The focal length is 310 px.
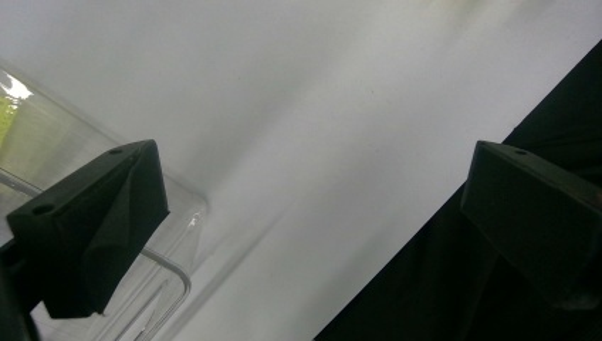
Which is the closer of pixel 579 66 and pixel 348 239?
pixel 348 239

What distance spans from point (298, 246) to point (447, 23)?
0.17m

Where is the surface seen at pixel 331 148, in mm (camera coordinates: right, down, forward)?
(21, -14, 198)

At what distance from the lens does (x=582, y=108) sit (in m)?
0.27

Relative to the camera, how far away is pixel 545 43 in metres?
0.20

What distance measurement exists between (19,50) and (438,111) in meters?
0.24

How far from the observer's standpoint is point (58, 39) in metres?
0.15

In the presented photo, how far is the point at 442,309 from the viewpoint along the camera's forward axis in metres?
0.29

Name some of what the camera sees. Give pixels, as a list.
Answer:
- clear plastic tray (176, 273)

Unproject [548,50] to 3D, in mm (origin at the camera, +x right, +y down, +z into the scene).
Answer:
(165, -79, 202)

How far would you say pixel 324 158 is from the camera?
0.655 ft

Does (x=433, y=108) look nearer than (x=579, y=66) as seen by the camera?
Yes

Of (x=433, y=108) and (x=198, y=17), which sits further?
(x=433, y=108)

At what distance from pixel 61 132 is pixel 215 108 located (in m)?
0.08

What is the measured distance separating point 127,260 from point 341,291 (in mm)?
193

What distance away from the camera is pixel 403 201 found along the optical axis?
0.723 feet

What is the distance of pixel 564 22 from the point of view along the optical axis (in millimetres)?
198

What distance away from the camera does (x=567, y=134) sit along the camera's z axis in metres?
0.28
